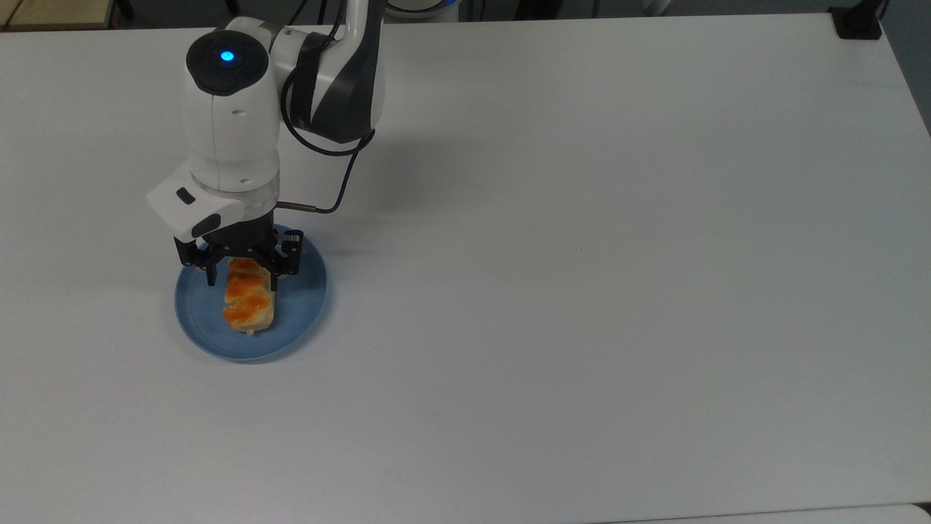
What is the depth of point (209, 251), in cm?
77.7
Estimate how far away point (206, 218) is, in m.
0.639
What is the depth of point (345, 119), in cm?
65.2
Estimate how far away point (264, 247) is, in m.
0.765
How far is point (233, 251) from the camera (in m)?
0.769
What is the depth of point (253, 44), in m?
0.576
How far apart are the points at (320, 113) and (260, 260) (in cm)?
21.8
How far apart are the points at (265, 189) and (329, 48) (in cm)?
15.6
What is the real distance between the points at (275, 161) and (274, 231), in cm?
13.3
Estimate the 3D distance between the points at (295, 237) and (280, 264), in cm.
5.4
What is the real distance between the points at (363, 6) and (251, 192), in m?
0.216
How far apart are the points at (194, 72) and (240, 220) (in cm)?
17.0
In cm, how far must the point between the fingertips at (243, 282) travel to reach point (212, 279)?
4.1
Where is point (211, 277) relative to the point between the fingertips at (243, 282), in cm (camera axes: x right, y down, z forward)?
-3.0, -0.6, -3.0
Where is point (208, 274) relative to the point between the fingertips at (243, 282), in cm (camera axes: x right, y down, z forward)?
-3.1, -1.0, -3.6
